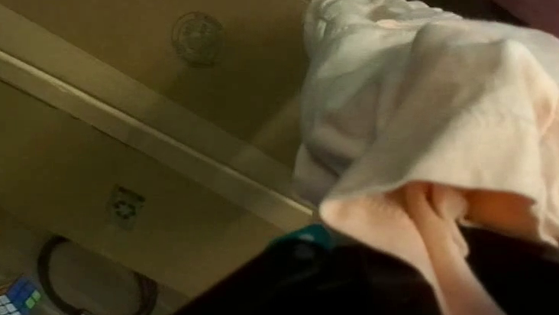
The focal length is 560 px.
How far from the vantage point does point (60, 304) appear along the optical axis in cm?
105.0

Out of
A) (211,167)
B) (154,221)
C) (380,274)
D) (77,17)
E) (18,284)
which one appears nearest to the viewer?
(380,274)

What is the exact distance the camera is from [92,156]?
570 millimetres

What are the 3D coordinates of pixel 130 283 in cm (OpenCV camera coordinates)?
(-26.1, 22.2, 100.7)

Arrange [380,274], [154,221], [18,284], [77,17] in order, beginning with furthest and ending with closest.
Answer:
1. [18,284]
2. [154,221]
3. [77,17]
4. [380,274]

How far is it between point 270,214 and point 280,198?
22 mm

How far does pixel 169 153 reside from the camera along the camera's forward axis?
555 mm

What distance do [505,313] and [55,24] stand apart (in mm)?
499

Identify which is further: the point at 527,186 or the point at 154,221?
the point at 154,221

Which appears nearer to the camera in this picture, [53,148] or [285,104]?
[285,104]

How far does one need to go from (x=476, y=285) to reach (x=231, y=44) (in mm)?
414

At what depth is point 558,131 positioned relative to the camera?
132 millimetres

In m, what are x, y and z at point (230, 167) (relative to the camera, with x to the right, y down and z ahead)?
(-0.048, 0.009, 0.552)

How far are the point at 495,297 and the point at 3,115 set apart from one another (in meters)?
0.557

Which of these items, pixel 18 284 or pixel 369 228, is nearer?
pixel 369 228

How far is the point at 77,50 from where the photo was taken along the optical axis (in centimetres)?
51.9

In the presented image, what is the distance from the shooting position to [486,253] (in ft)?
0.402

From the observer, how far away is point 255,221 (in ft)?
1.894

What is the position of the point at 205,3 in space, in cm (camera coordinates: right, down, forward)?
(-6.4, -13.3, 48.2)

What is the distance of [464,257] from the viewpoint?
0.120m

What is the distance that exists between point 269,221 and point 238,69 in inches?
6.38

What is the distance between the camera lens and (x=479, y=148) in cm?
11.8

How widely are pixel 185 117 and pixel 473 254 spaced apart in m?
0.437
